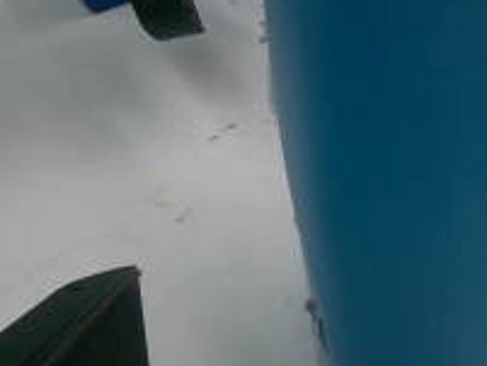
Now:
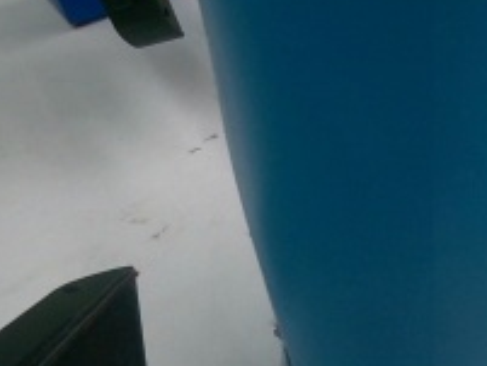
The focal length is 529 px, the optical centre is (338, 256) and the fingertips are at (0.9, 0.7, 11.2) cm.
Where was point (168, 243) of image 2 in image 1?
[192, 226]
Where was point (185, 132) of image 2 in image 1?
[204, 120]
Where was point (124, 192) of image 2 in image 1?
[148, 176]
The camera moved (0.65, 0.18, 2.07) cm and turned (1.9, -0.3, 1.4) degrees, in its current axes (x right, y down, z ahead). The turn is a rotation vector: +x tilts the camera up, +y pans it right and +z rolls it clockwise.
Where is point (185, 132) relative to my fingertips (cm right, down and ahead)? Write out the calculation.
Same point in image 1: (204, 120)
Lens distortion: small
Without the rotation = (204, 120) rotated by (-1.9, 0.3, -1.4) degrees = (205, 142)
Shift in x = 205 - 185 = 20 px
Pixels from centre = 205 - 338 = -133 px
Depth = (focal length * move right - pixels from centre * move ahead) / shift = (529 * 0.65 - (-133) * 2.07) / 20 = (343.85 - (-275.31)) / 20 = 619.16 / 20 = 31.0 cm
Right of the camera = (x - centre x) * depth / focal length = (185 - 338) * 31.0 / 529 = -9.0 cm
Down from the camera = (y - centre y) * depth / focal length = (132 - 256) * 31.0 / 529 = -7.3 cm
From the fingertips = (right, down, depth) - fingertips = (-9.0, -7.3, 31.0) - (0.9, 0.7, 11.2) = (-9.9, -8.0, 19.8) cm
Between the fingers? no
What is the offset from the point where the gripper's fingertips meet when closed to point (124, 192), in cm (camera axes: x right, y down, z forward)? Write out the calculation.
Same point in image 1: (148, 176)
Lens distortion: small
Without the rotation = (148, 176) rotated by (-1.9, 0.3, -1.4) degrees = (150, 199)
Shift in x = 150 - 124 = 26 px
Pixels from centre = 150 - 338 = -188 px
Depth = (focal length * move right - pixels from centre * move ahead) / shift = (529 * 0.65 - (-188) * 2.07) / 26 = (343.85 - (-389.16)) / 26 = 733.01 / 26 = 28.2 cm
Right of the camera = (x - centre x) * depth / focal length = (124 - 338) * 28.2 / 529 = -11.4 cm
Down from the camera = (y - centre y) * depth / focal length = (192 - 256) * 28.2 / 529 = -3.4 cm
From the fingertips = (right, down, depth) - fingertips = (-11.4, -3.4, 28.2) - (0.9, 0.7, 11.2) = (-12.3, -4.1, 17.0) cm
Between the fingers? no
